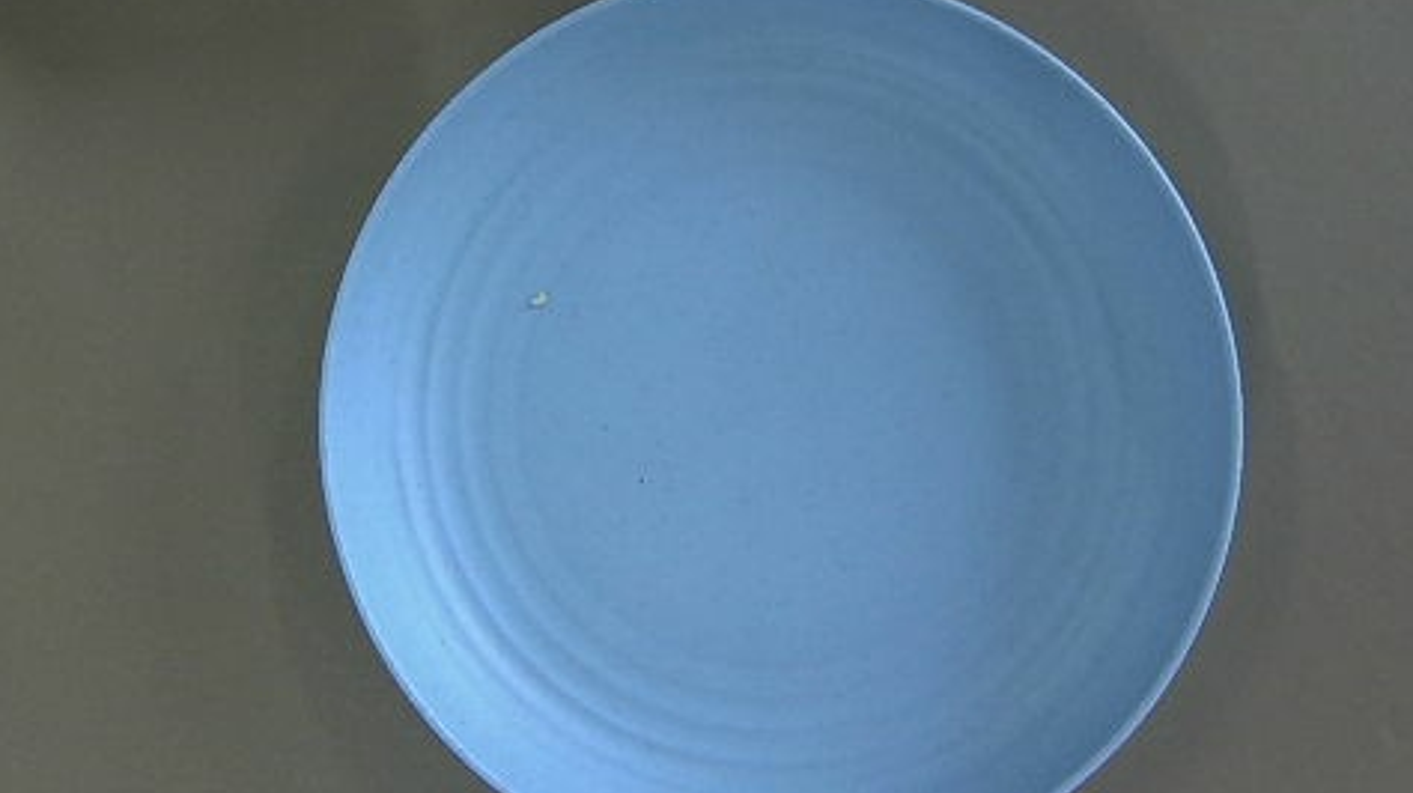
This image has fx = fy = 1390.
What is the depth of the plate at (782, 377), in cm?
34.6
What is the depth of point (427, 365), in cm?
36.8
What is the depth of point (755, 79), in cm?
36.8
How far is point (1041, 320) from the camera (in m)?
0.36
